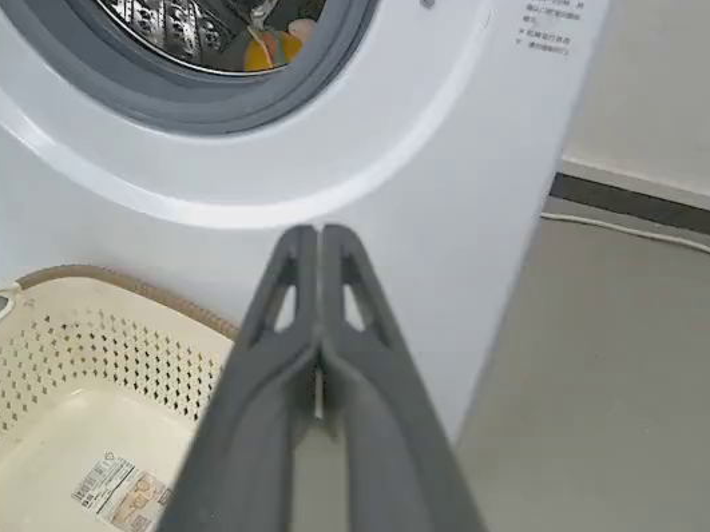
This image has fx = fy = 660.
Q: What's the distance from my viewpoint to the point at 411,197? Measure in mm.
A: 462
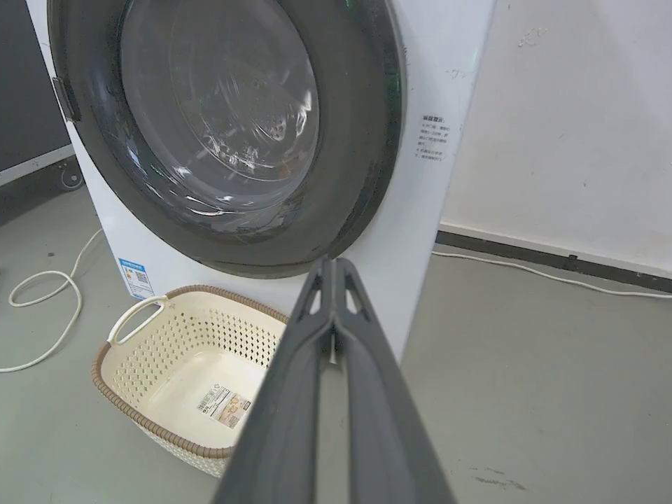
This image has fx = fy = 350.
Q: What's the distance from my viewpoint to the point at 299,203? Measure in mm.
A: 438
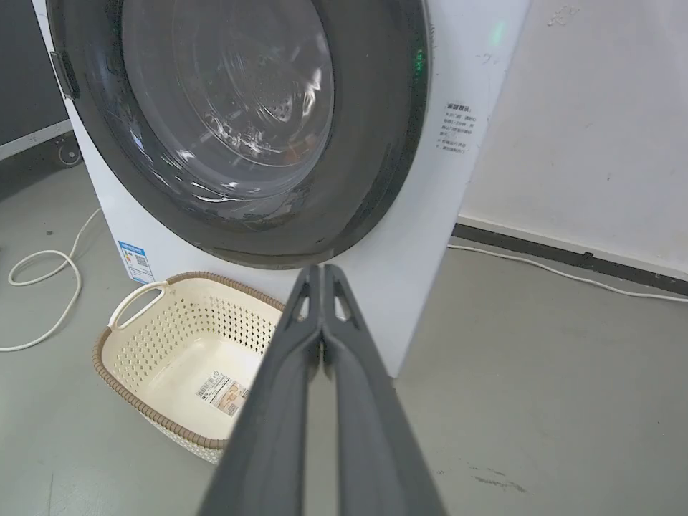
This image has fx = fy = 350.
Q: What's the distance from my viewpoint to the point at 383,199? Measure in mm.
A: 376
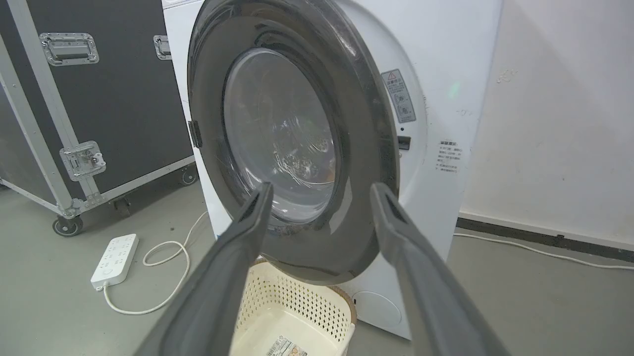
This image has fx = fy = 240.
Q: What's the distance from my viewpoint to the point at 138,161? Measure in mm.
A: 1075
